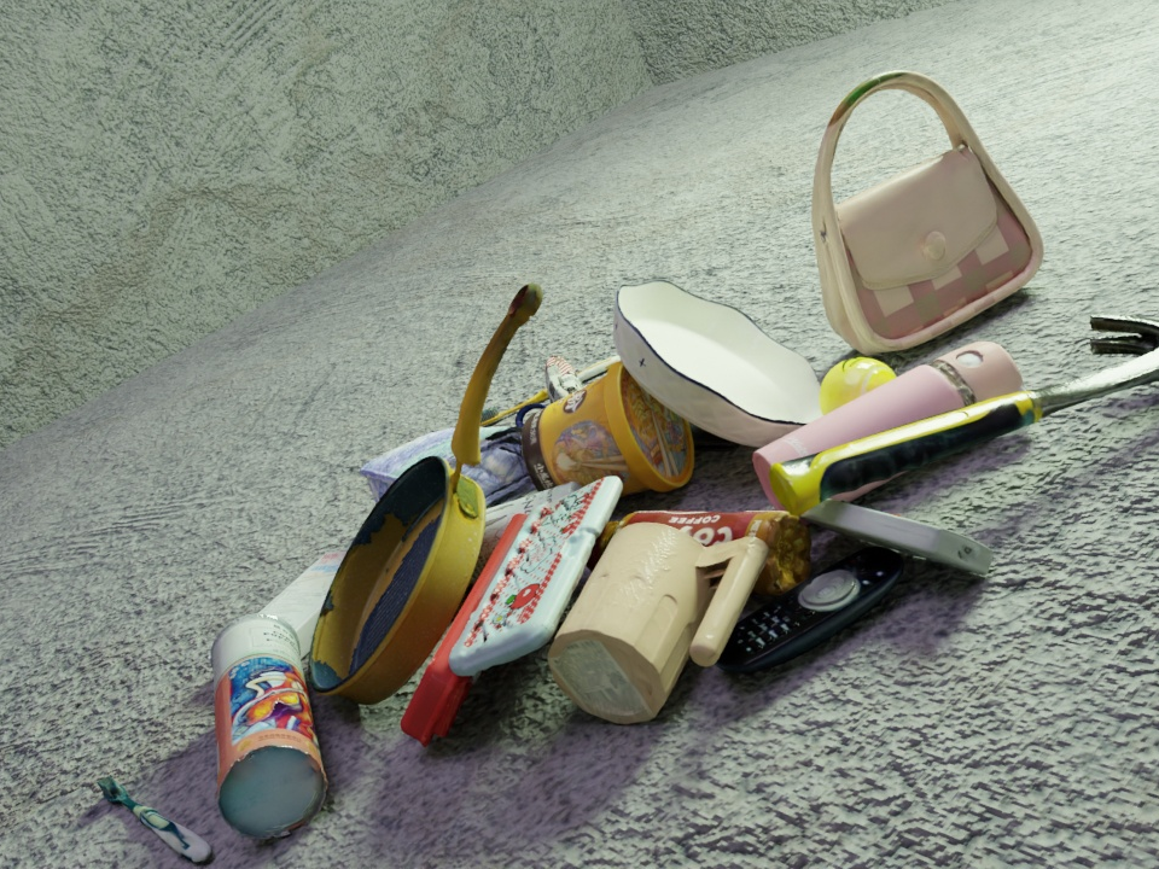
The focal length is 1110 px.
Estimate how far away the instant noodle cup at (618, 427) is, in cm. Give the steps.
Edges: (520, 429), (691, 429)
Physical size across the line of sight ~ 14.9 cm
Size in pixels = 691 - 520 = 171 px
Depth = focal length * physical size / size in pixels = 1110 * 14.9 / 171 = 96.7 cm
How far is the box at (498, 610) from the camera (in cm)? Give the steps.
Edges: (583, 487), (442, 736)
Physical size across the line of sight ~ 20.2 cm
Size in pixels = sqrt((583 - 442)**2 + (736 - 487)**2) = 286 px
Depth = focal length * physical size / size in pixels = 1110 * 20.2 / 286 = 78.4 cm
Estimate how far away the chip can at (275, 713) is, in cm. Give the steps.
Edges: (261, 614), (274, 838)
Physical size across the line of sight ~ 16.4 cm
Size in pixels = sqrt((274 - 261)**2 + (838 - 614)**2) = 224 px
Depth = focal length * physical size / size in pixels = 1110 * 16.4 / 224 = 81.3 cm
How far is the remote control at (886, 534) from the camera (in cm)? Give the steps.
Edges: (807, 510), (992, 563)
Physical size across the line of sight ~ 12.4 cm
Size in pixels = sqrt((992 - 807)**2 + (563 - 510)**2) = 192 px
Depth = focal length * physical size / size in pixels = 1110 * 12.4 / 192 = 71.7 cm
